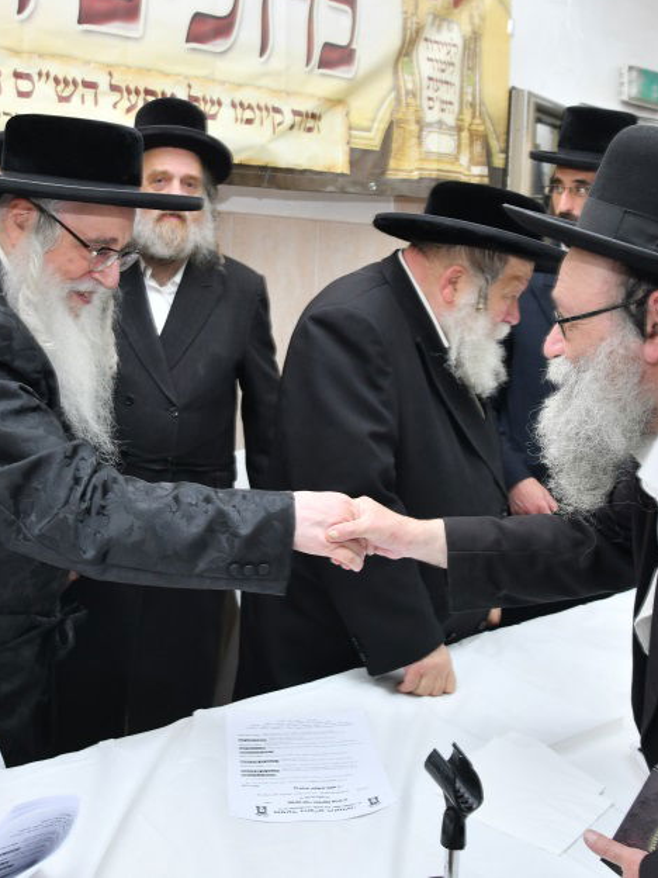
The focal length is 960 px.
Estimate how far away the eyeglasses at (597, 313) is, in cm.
104.0
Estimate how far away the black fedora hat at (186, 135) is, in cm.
224.0
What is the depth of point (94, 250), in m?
1.353
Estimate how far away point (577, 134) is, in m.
2.215
